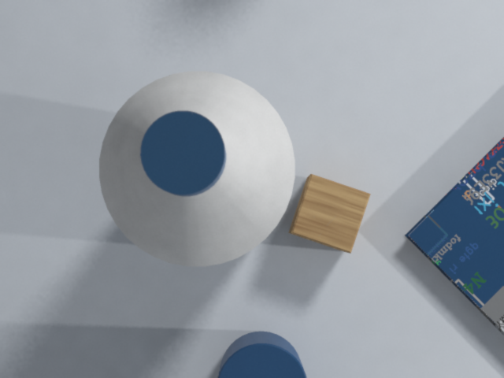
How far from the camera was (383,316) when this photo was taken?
600 mm

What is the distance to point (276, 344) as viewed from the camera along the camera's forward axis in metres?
0.540

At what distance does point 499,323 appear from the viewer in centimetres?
58.5

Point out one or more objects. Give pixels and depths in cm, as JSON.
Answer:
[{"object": "block", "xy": [329, 213], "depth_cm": 56.0}]

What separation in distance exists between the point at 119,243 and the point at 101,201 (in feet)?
0.108

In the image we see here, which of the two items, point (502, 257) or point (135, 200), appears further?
point (502, 257)

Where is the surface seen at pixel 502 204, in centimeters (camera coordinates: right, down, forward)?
(17.8, 1.1, 58.9)

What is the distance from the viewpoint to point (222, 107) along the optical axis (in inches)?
13.32

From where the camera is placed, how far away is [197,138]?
0.963 feet

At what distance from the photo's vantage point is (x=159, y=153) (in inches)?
11.54

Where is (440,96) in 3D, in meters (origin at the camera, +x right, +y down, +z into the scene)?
(0.138, -0.068, 0.607)

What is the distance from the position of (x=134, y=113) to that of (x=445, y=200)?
0.303 meters

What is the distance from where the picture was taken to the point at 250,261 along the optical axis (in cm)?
60.2

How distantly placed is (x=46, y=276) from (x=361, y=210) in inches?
9.12

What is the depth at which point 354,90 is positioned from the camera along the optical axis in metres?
0.607

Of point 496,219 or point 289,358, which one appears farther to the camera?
point 496,219

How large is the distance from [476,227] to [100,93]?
288 millimetres

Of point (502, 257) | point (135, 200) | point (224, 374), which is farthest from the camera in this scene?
point (502, 257)
